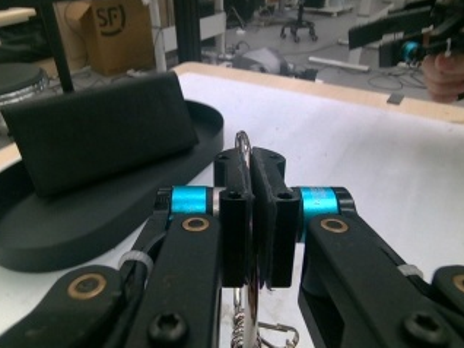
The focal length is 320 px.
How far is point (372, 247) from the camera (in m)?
0.065
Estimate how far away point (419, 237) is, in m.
0.274
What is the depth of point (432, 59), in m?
0.316
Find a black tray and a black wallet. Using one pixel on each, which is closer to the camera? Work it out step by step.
Black tray: at (40, 234), depth ≈ 28.5 cm
Black wallet: at (91, 132), depth ≈ 33.7 cm
Depths: 28.5 < 33.7
Closer: black tray
